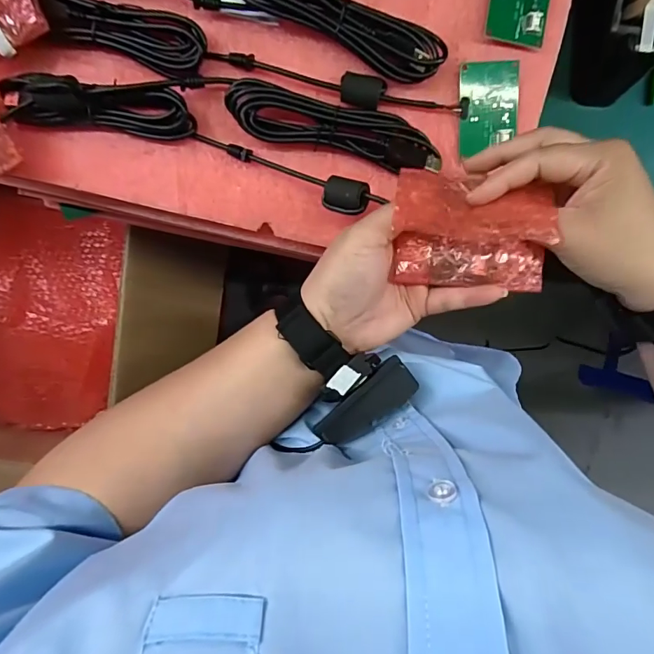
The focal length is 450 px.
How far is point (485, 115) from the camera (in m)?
0.346
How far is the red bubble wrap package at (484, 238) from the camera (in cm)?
28.2
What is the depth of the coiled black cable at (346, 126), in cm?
34.1
